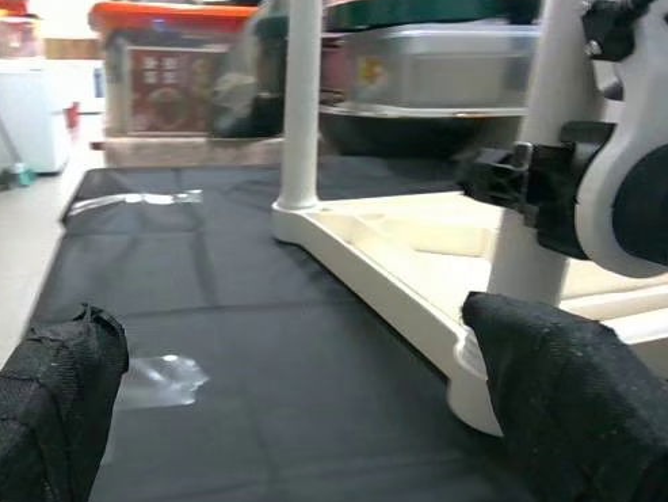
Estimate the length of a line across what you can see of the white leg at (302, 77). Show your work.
True size ≈ 3.2 cm
Edges: (286, 76), (319, 79)
Size in pixels = sqrt((319 - 286)^2 + (79 - 76)^2) = 33 px
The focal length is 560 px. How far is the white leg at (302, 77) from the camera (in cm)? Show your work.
Distance = focal length * true size / size in pixels = 560 * 3.2 / 33 = 54.3 cm
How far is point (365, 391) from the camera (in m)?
0.33
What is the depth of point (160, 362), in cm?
35.9
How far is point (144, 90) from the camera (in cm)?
122.4
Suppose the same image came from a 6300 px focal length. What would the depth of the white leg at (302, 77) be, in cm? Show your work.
Distance = focal length * true size / size in pixels = 6300 * 3.2 / 33 = 610.9 cm
